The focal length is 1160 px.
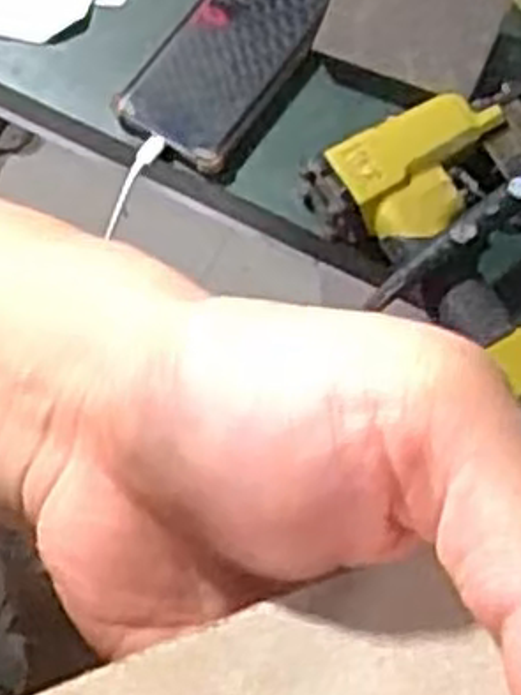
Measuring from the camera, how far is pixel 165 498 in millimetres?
182

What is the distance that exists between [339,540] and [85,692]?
5.5cm

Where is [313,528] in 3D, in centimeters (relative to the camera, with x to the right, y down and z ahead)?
(0.7, 2.5, 16.5)

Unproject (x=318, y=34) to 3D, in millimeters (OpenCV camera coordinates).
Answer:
(35, -186, 679)

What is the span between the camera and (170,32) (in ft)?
2.381

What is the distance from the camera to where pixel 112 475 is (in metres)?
0.193

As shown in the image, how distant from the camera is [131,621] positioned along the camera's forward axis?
19.6 centimetres

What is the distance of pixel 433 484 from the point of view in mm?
153

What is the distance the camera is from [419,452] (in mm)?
153

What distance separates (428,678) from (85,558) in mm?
62

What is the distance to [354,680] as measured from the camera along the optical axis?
0.170m

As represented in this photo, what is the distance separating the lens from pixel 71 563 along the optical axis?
0.649 ft

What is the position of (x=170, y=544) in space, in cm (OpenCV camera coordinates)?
(-1.5, 3.2, 19.3)

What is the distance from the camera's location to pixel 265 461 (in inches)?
6.44
